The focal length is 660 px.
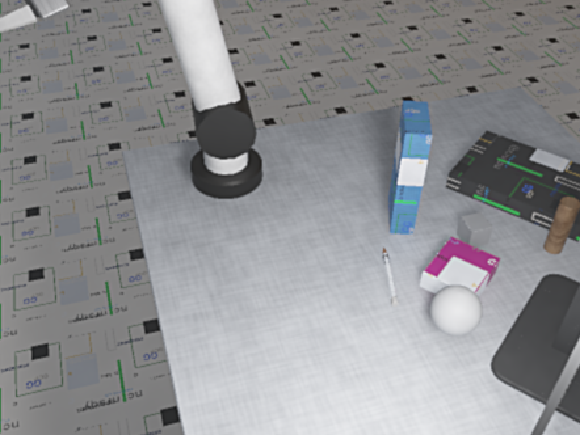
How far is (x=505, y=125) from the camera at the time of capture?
1.231 m

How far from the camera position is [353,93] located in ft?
8.087

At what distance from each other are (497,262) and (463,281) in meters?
0.069

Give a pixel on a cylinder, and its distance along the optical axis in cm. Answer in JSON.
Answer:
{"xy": [562, 224], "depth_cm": 93.3}

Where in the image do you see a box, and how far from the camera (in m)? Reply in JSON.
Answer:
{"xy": [459, 267], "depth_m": 0.906}

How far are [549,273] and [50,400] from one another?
1101 mm

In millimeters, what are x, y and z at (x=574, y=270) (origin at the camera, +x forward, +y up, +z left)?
(947, -77, -414)

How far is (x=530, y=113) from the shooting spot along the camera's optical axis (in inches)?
49.70

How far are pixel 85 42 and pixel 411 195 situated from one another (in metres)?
2.160

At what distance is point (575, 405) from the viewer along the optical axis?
764 mm

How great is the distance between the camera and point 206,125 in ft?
3.178

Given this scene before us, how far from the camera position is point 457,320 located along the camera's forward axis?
2.665 ft

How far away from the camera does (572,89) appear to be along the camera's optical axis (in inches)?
98.74

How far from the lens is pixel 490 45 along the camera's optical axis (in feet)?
9.087

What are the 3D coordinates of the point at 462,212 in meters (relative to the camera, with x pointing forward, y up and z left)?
(1.041, 0.007, -0.275)
